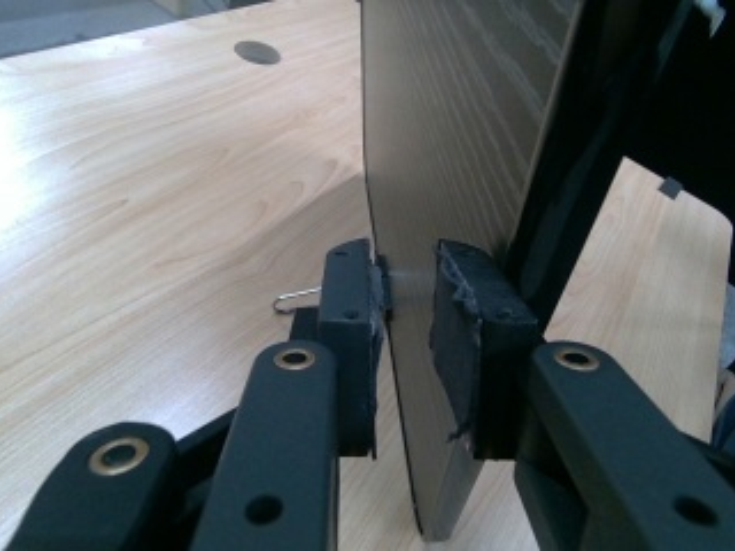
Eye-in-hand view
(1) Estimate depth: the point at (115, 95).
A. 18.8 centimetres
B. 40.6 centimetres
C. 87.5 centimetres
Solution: B. 40.6 centimetres
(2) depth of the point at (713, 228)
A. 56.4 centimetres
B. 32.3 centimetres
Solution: A. 56.4 centimetres
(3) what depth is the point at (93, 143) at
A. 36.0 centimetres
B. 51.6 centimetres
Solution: A. 36.0 centimetres
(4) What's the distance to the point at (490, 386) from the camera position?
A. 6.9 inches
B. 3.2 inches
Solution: B. 3.2 inches
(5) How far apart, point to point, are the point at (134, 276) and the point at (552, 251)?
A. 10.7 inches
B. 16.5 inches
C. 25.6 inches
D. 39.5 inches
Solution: A. 10.7 inches
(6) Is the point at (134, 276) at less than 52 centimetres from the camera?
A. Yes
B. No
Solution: A. Yes
